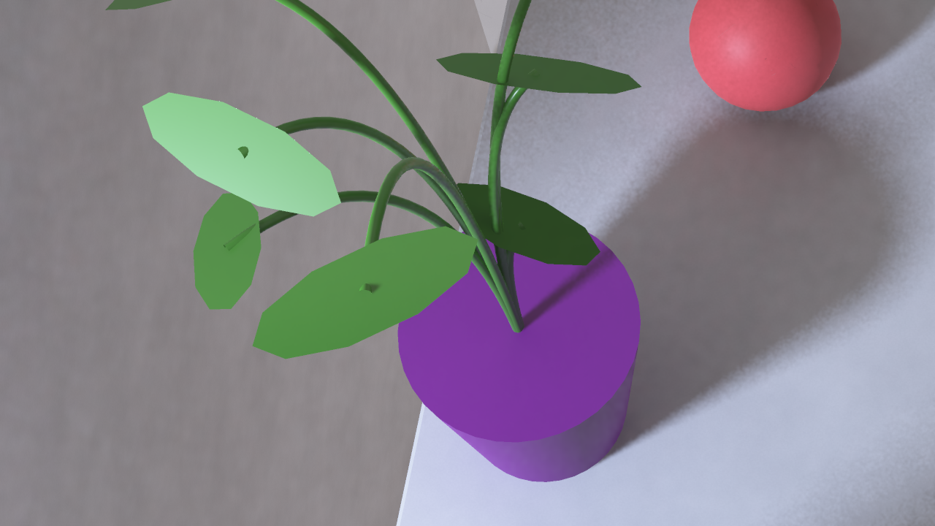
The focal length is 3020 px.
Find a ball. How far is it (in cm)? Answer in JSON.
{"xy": [765, 49], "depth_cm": 129.6}
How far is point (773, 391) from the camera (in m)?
1.296
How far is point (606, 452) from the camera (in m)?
1.294
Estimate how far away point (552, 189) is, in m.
1.351
